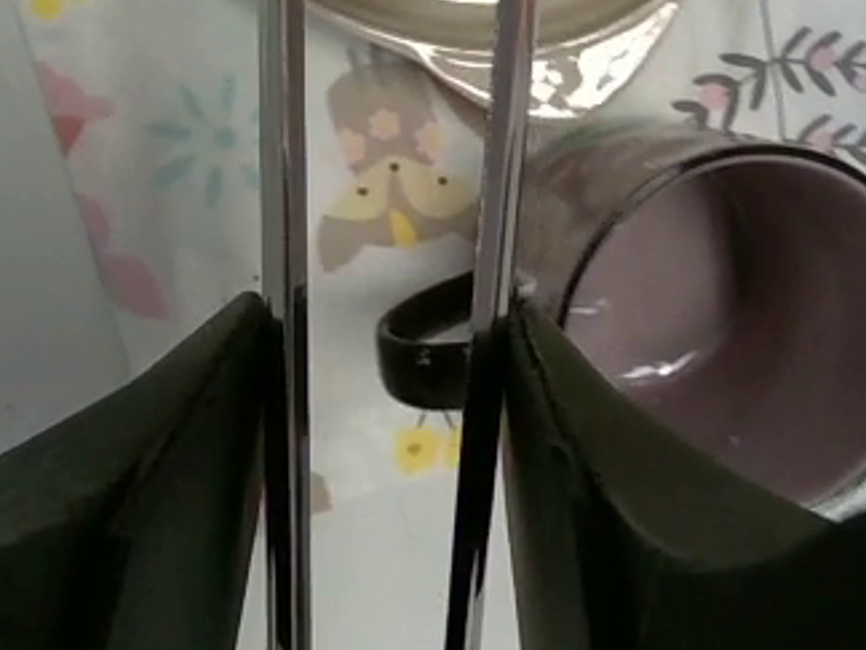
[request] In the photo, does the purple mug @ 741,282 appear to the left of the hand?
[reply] no
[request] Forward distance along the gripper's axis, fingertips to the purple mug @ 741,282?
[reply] Estimated 3.7 in.
